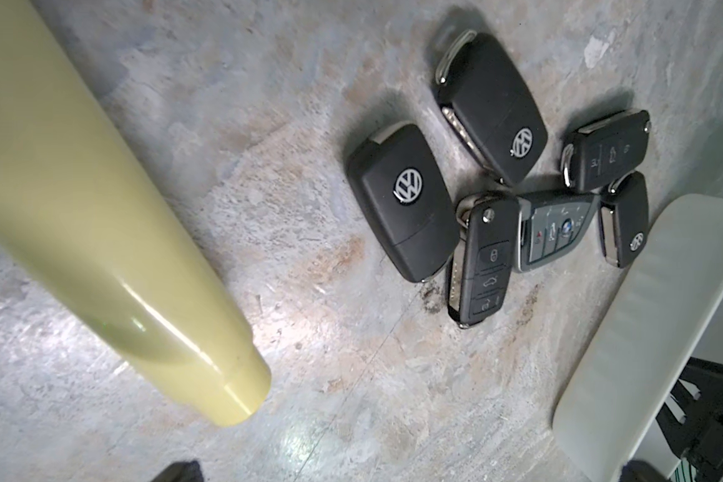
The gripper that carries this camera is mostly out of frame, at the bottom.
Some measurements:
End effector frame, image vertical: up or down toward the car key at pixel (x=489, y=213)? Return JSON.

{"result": "up"}

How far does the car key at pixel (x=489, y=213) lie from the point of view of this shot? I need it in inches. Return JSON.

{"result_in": 7.5}

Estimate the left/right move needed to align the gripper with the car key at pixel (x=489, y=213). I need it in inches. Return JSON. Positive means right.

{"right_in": 1.5}

